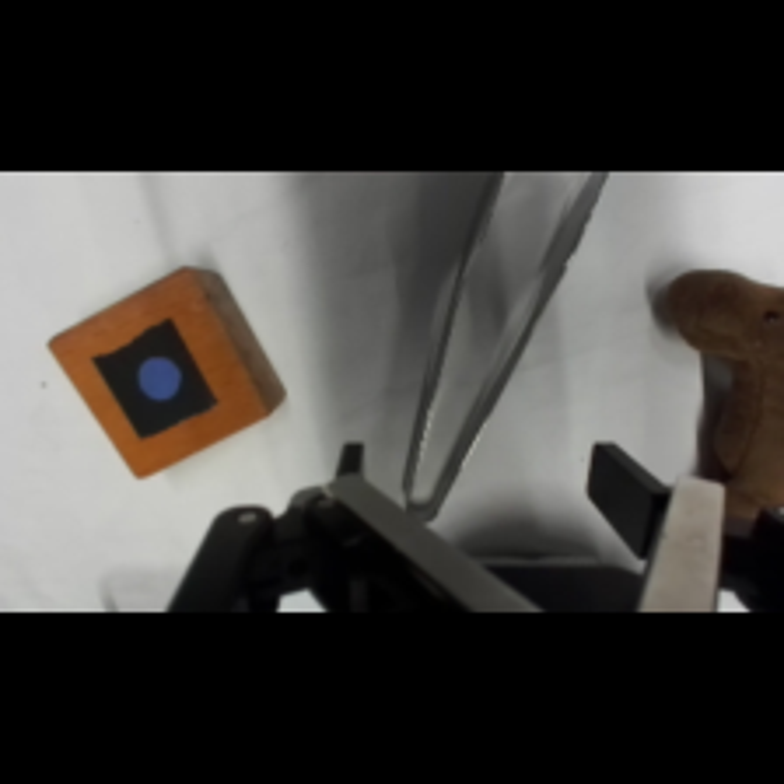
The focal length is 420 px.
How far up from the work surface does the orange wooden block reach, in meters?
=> 0.040 meters
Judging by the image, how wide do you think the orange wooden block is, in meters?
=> 0.095 meters
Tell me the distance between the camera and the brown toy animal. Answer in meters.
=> 0.223 meters
